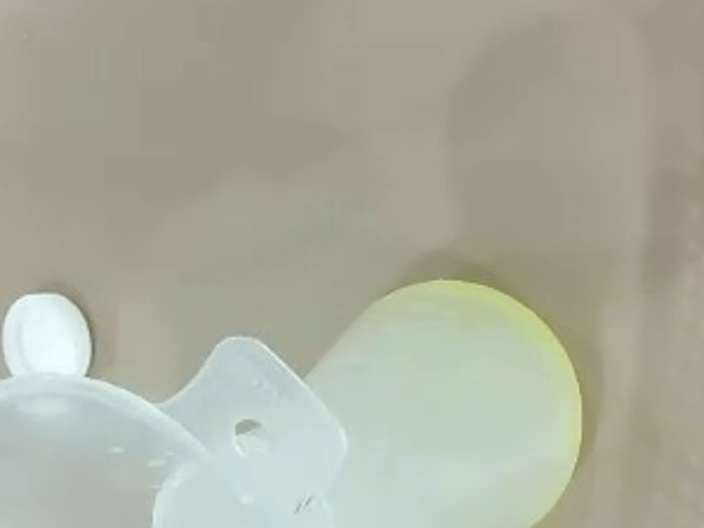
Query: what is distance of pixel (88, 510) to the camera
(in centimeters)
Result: About 17.1 cm from the camera.
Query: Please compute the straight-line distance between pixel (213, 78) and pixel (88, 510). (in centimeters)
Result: Estimated: 24.5 cm.
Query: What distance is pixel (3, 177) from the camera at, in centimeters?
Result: Maybe 43.1 cm.
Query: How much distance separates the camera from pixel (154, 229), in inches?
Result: Depth: 15.4 in.
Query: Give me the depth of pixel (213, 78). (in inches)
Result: About 14.7 in from the camera.
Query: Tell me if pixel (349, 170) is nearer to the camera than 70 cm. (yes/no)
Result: Yes.
